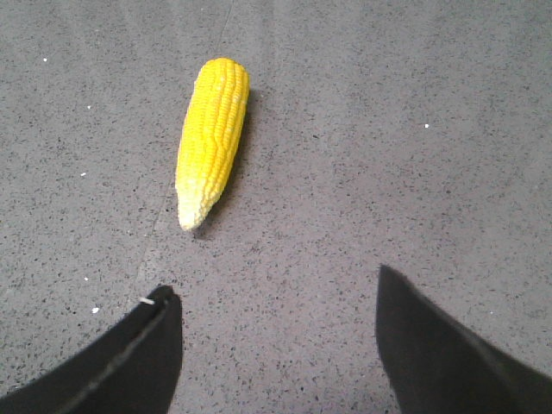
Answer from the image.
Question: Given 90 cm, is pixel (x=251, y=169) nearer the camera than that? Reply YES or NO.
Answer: YES.

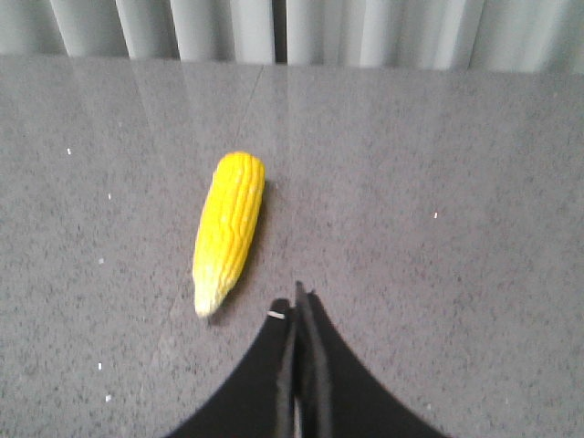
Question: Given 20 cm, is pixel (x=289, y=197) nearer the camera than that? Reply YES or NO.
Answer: NO.

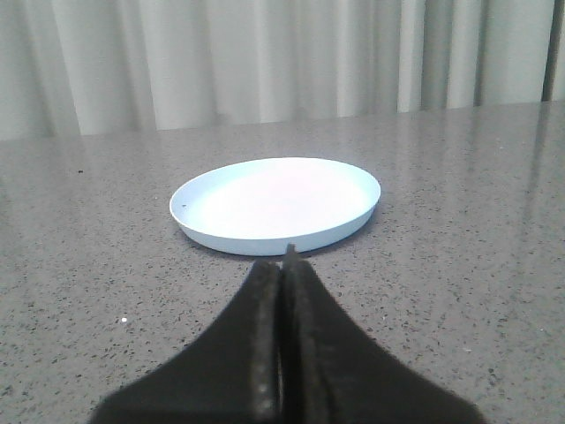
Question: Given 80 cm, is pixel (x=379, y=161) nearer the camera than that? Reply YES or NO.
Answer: YES.

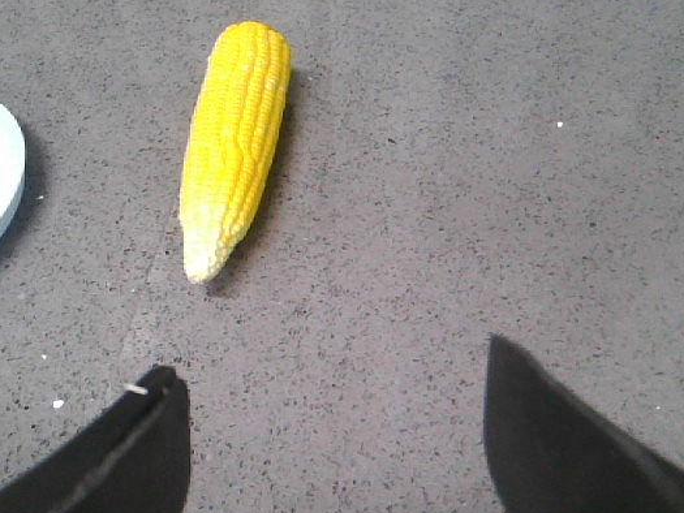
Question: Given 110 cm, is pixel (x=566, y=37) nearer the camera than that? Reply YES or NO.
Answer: YES.

